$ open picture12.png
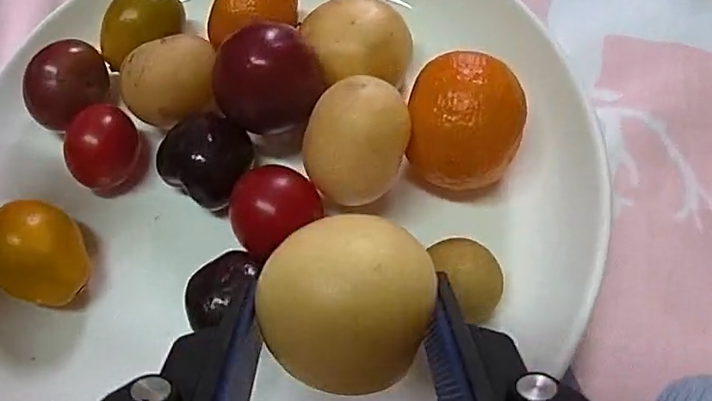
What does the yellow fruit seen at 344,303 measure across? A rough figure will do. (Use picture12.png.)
0.04 meters
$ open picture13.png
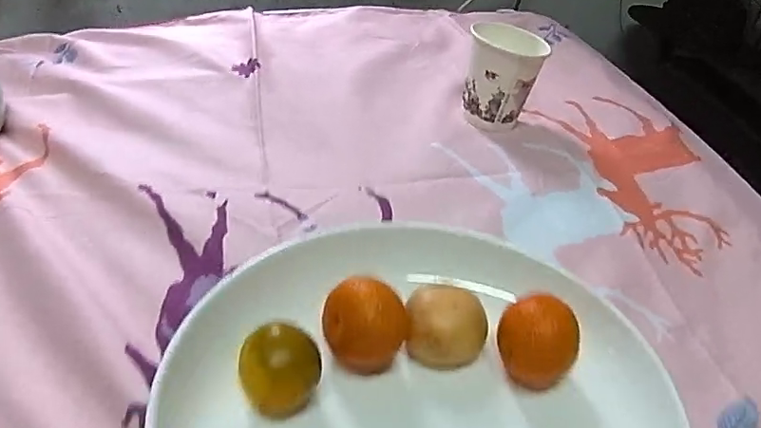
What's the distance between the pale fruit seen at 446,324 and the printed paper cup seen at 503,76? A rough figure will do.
0.27 meters
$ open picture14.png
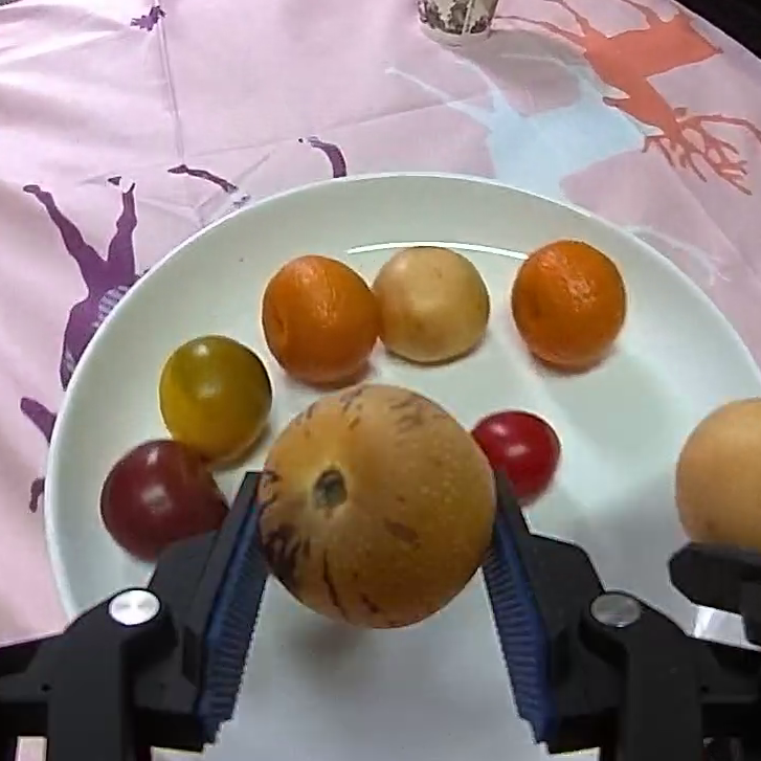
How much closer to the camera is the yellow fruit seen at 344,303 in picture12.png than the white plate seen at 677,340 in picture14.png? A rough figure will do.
0.15 meters
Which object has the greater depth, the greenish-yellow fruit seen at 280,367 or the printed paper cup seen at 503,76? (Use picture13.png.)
the printed paper cup
